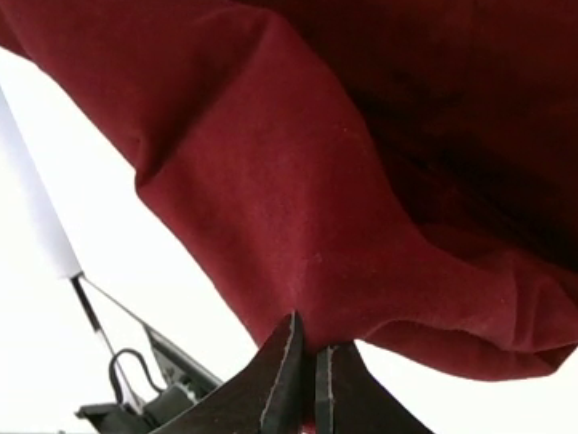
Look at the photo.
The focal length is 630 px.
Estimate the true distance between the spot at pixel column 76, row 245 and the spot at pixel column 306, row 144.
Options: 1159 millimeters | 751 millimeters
751 millimeters
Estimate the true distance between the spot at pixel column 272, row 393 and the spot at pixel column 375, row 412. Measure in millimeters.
17 millimeters
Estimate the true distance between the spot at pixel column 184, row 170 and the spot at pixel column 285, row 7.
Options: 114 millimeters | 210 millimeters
114 millimeters
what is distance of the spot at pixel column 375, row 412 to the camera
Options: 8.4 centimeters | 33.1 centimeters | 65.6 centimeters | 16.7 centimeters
8.4 centimeters
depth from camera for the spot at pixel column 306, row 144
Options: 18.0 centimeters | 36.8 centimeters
18.0 centimeters
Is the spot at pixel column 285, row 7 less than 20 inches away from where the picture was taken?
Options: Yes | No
Yes
